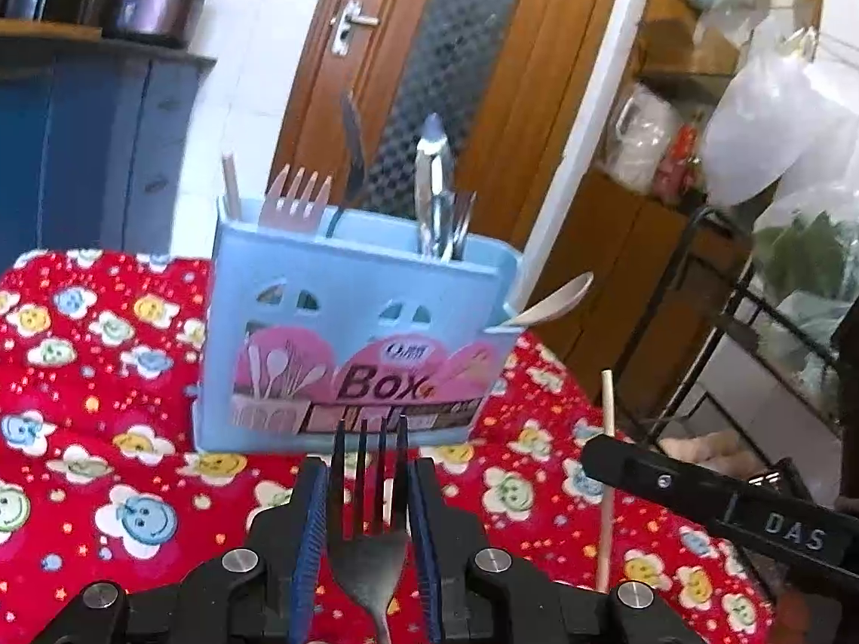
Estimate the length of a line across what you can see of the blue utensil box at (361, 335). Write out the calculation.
Physical span ≈ 12.9 cm
Opposite edges: (351, 430), (374, 213)
Span in pixels = √((374 − 351)² + (430 − 213)²) = 218 px
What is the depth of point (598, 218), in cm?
115.0
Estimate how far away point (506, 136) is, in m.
1.31
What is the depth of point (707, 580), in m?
0.25
